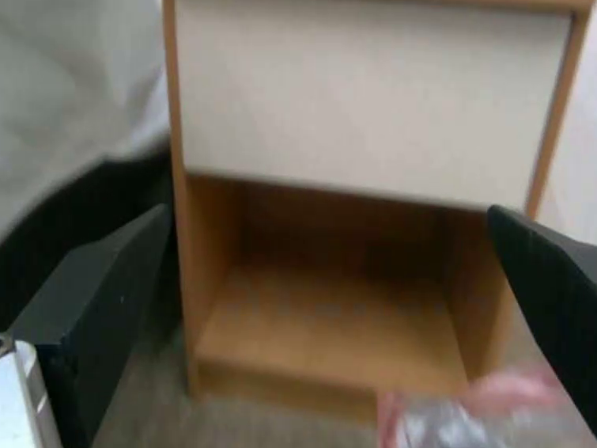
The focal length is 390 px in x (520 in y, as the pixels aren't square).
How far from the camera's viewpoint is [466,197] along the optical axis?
398 millimetres

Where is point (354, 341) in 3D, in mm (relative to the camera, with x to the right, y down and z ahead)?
(82, 128, 576)

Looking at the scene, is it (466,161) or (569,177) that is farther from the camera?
(569,177)

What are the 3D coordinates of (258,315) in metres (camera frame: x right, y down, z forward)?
(-0.061, 0.104, 0.599)

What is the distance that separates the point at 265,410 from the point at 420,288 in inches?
11.95

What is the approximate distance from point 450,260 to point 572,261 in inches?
23.25

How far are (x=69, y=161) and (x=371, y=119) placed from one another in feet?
0.868

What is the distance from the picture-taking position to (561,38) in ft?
1.098

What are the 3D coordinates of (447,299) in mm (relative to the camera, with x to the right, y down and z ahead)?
(242, 91, 638)

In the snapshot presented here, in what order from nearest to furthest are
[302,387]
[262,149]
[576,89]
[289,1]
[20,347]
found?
[20,347] < [289,1] < [262,149] < [302,387] < [576,89]

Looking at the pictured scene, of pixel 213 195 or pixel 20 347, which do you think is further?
pixel 213 195

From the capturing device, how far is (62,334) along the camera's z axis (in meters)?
0.073

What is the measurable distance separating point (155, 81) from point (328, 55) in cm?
23.0

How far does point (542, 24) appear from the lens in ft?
1.087

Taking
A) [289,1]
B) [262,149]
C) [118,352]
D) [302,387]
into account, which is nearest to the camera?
[118,352]

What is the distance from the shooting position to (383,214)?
0.756 meters

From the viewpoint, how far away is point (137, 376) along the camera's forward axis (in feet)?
1.906

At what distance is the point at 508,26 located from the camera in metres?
0.335

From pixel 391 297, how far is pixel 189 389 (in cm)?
33.6

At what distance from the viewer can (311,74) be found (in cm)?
37.4

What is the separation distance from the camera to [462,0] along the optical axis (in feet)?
1.072

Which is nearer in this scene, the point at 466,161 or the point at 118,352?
the point at 118,352

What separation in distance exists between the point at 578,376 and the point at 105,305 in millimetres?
106
